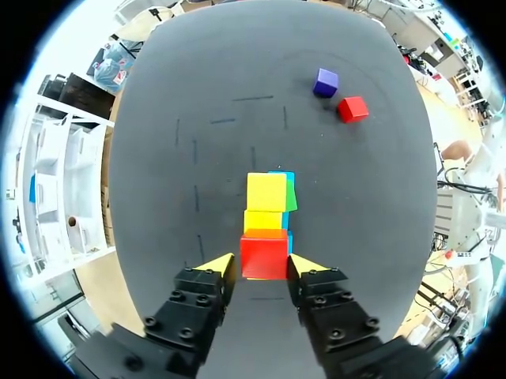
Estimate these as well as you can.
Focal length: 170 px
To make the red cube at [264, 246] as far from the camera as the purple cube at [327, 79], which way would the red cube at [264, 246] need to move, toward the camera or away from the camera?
away from the camera
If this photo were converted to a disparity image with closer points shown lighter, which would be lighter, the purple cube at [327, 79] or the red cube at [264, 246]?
the red cube
